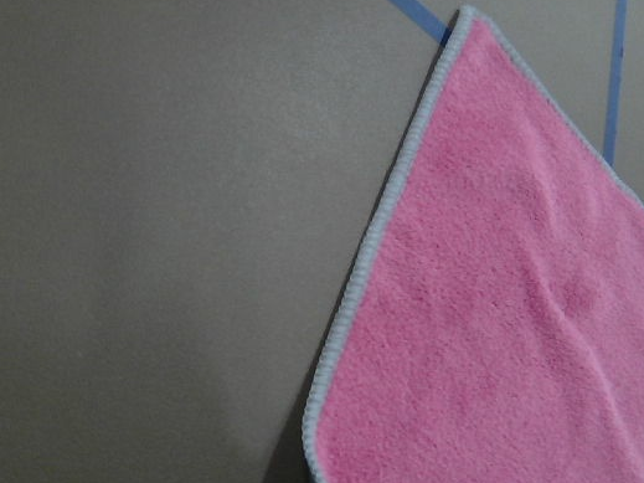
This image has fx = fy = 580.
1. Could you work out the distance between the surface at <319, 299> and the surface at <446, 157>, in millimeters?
83
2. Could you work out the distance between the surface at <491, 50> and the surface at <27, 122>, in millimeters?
196
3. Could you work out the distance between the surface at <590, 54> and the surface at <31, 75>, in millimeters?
279
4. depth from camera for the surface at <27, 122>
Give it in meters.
0.143
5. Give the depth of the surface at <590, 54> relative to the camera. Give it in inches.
12.3
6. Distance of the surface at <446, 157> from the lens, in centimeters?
22.9
